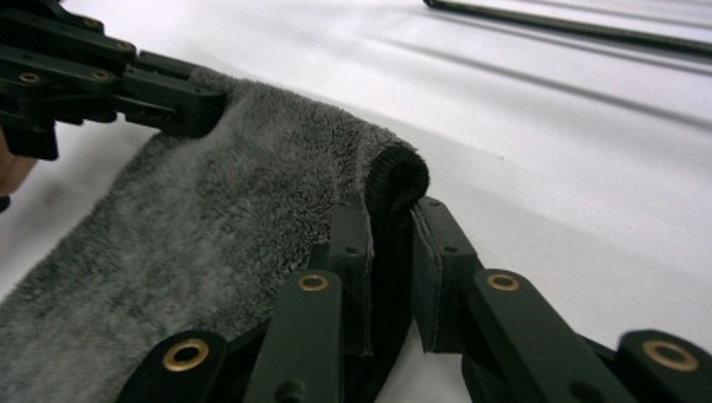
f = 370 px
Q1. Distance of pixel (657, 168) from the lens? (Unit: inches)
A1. About 4 inches.

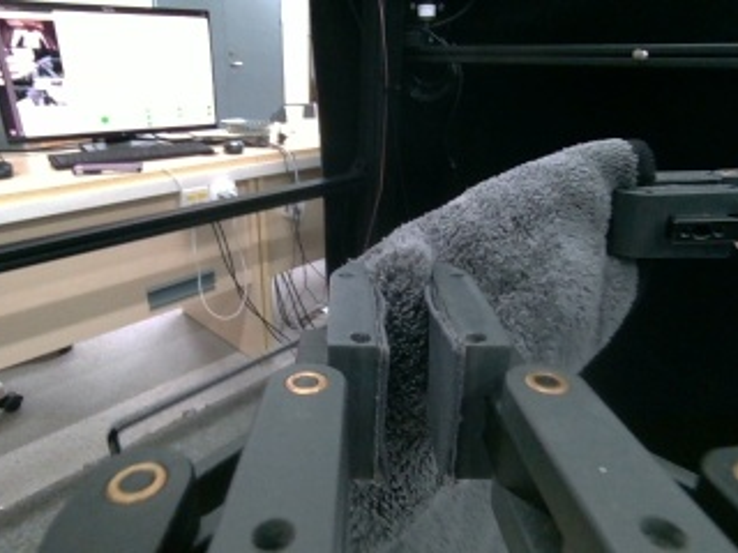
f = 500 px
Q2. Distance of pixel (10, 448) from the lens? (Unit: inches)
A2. About 54 inches.

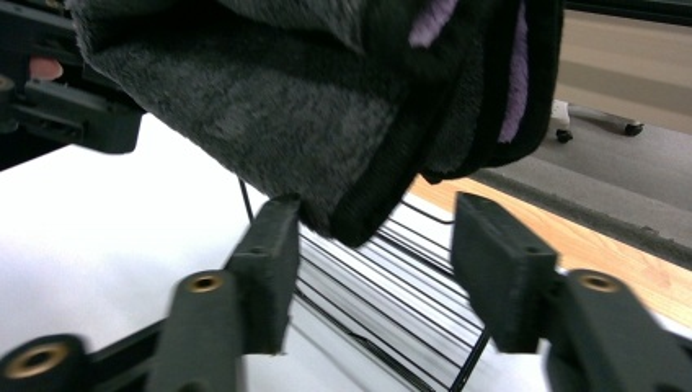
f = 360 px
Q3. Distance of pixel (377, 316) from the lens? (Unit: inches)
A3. About 12 inches.

